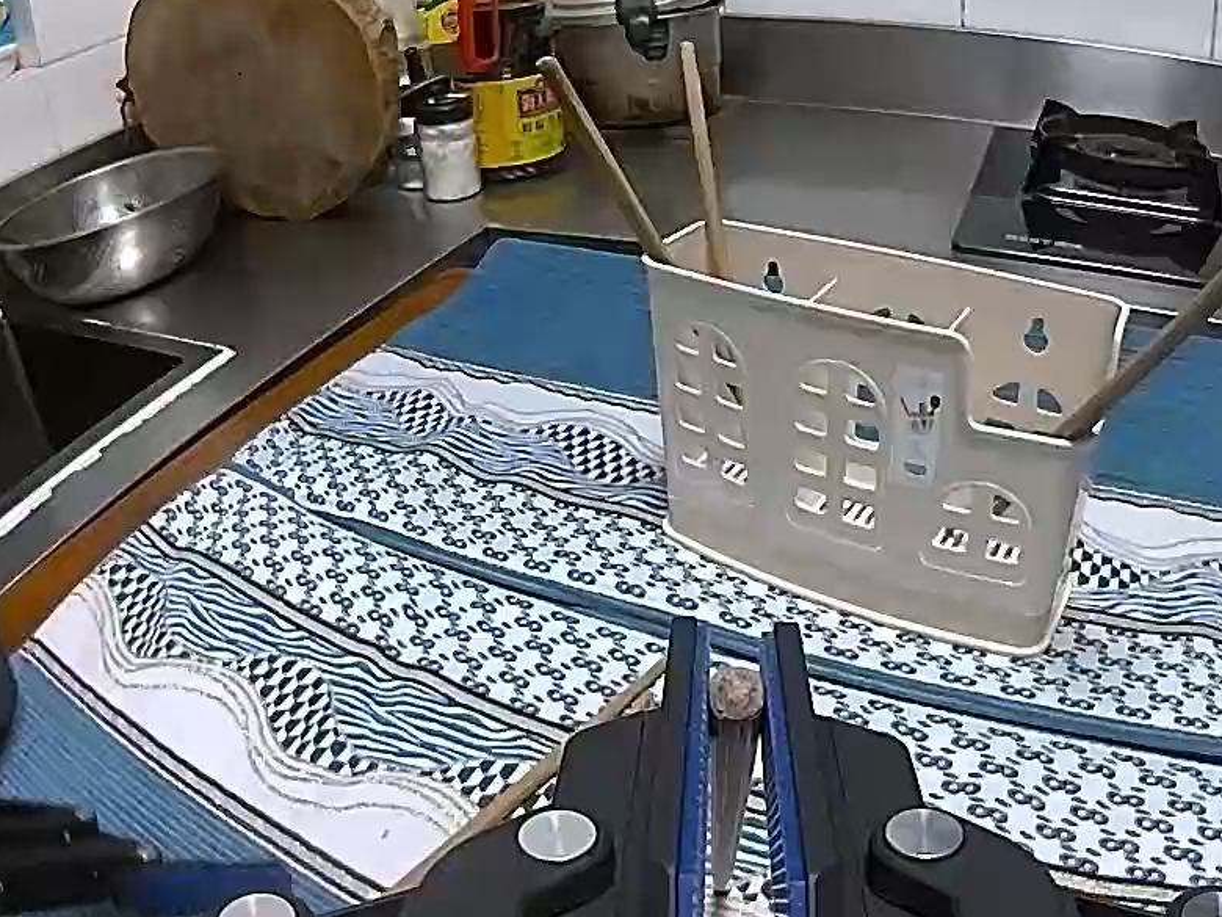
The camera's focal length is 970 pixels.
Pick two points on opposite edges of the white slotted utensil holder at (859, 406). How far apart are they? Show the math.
Physical size ≈ 15.7 cm
Edges: (818, 599), (895, 250)
Size in pixels = √((895 − 818)² + (599 − 250)²) = 357 px
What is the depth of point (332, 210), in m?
0.986
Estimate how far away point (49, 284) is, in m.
0.773
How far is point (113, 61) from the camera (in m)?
0.964
